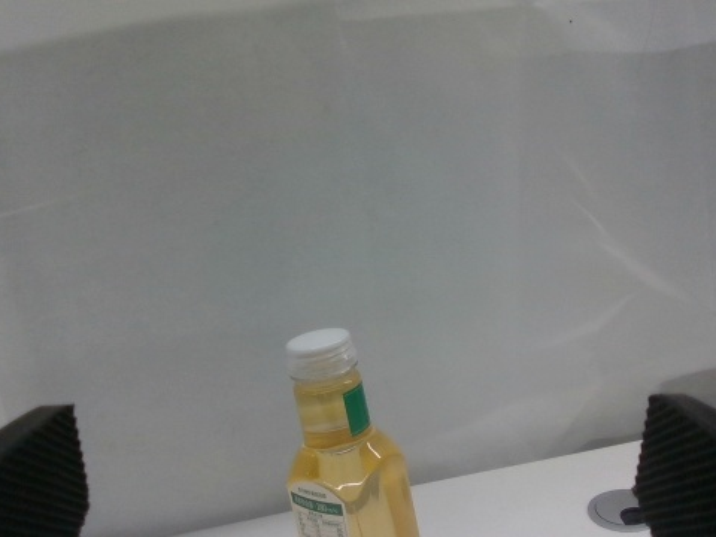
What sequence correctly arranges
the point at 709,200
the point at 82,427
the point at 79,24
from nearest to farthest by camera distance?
the point at 79,24, the point at 82,427, the point at 709,200

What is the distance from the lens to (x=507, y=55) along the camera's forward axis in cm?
56.4

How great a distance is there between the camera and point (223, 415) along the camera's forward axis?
1.949 feet

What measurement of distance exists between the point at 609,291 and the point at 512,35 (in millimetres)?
244

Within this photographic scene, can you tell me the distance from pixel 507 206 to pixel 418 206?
0.080m

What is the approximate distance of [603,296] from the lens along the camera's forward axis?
0.622 m

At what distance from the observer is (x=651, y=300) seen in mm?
629

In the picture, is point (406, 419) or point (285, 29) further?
point (406, 419)

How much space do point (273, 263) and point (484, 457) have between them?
0.270m

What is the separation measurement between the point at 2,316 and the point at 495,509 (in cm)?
43.2

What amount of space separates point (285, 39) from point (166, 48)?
94mm

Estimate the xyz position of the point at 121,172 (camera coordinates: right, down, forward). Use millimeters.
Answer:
(-191, -78, 543)

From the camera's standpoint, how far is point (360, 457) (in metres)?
0.364

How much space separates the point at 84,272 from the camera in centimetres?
55.4

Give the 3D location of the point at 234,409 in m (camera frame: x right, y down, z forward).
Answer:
(-0.109, 0.124, 0.594)

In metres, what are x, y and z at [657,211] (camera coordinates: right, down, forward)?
(0.267, -0.051, 0.612)

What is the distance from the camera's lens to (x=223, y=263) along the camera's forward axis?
56.6cm

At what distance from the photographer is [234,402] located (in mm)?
593

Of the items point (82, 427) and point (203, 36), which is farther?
point (82, 427)

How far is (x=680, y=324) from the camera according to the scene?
2.093ft

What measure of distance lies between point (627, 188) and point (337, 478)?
1.288 feet

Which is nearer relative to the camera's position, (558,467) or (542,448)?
(558,467)

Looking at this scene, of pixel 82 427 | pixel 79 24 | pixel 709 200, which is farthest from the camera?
pixel 709 200
